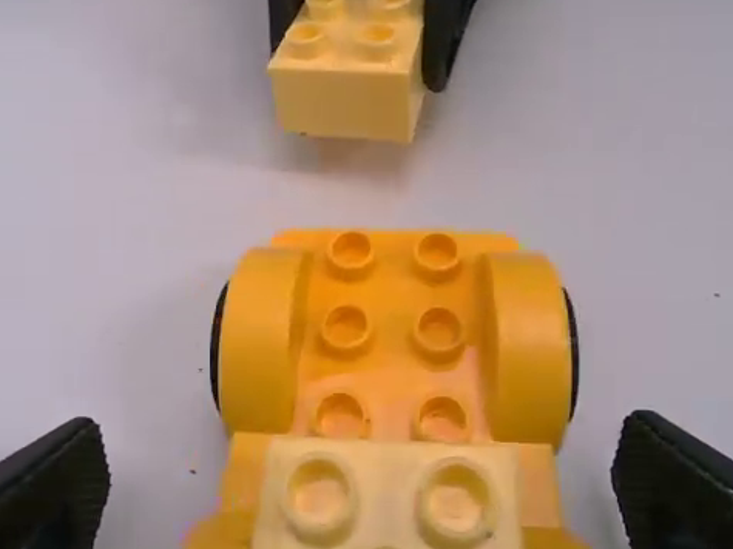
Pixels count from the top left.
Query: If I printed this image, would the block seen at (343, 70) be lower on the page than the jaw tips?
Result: no
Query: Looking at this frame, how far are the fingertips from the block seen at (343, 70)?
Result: 8 centimeters
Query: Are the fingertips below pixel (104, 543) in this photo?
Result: no
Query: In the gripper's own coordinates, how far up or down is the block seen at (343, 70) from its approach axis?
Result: 5 centimeters up
